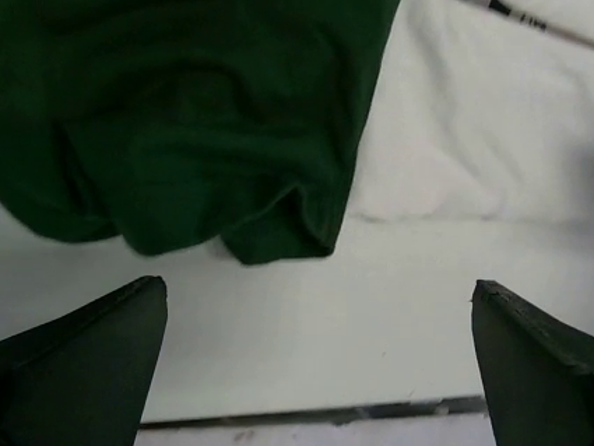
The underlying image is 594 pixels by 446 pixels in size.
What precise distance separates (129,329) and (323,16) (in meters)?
0.15

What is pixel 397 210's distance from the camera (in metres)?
0.30

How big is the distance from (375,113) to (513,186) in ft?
0.39

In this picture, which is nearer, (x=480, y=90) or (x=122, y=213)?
(x=122, y=213)

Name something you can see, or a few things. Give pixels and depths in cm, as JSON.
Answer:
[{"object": "metal rail", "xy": [319, 413], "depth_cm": 32.6}]

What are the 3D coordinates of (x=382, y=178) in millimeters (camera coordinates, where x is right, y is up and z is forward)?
(45, 23, 286)

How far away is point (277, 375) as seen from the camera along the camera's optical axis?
302 millimetres

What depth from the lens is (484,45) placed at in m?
0.29

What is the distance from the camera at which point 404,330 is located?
0.33 meters

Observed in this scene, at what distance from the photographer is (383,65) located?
26.3 cm

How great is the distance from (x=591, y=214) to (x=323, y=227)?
23.9cm

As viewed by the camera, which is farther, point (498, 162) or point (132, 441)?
point (498, 162)

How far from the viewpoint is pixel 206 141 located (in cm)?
20.8

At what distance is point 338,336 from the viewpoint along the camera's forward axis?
1.022 feet

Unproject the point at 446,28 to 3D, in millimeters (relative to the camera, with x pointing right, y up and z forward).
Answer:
(75, 98, 272)

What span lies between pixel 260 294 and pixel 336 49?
0.406 ft

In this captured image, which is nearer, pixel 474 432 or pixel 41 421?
pixel 41 421

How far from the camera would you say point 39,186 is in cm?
19.4
